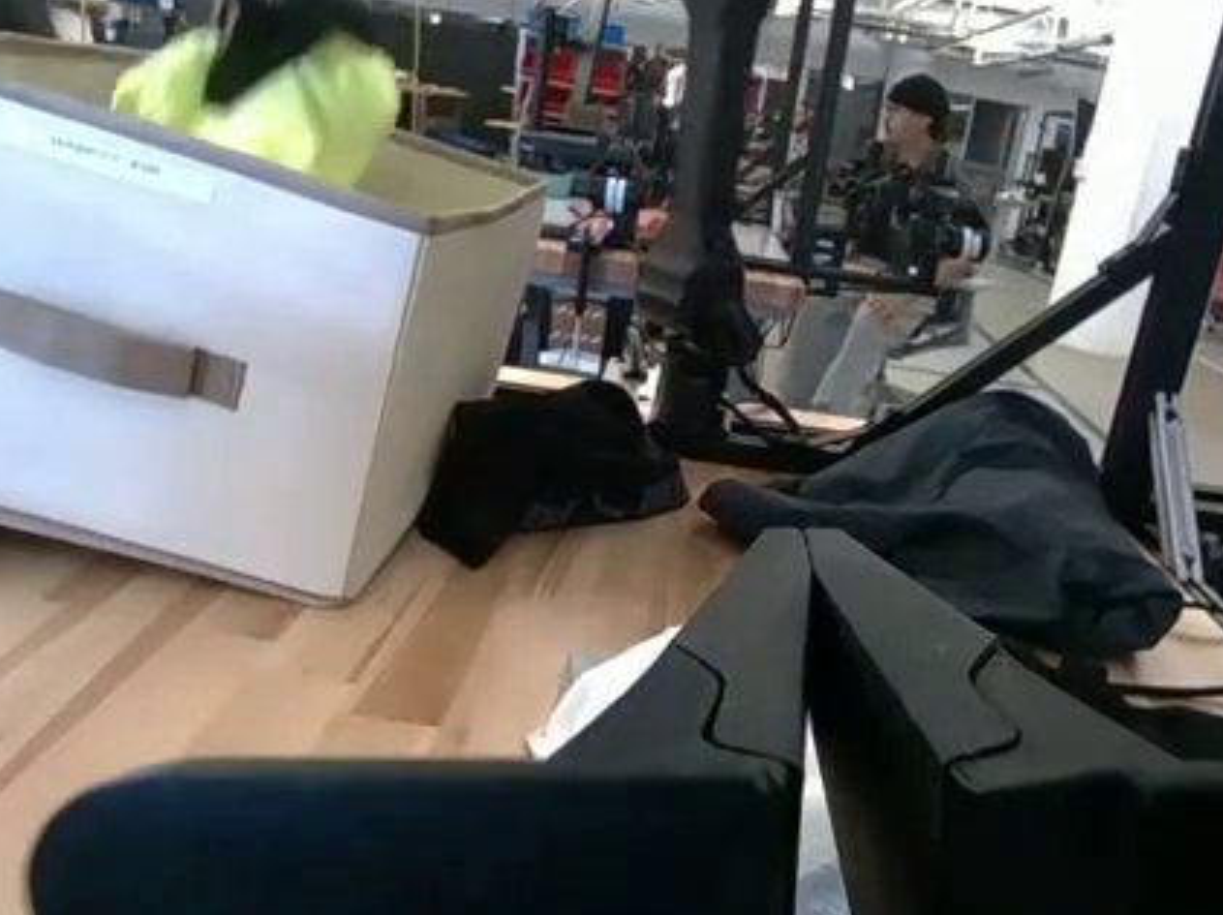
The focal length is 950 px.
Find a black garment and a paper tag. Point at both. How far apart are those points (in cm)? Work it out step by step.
Black garment: pixel (556, 463), depth ≈ 61.5 cm
Paper tag: pixel (59, 140), depth ≈ 40.2 cm
Difference in the image plane ≈ 23.2 cm
Depth difference = 61.5 - 40.2 = 21.3 cm
Distance = √(difference in the image plane² + depth difference²) = √(23.2² + 21.3²) = 31.5 cm
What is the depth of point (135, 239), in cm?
41.9
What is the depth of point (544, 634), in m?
0.489
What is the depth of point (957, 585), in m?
0.542
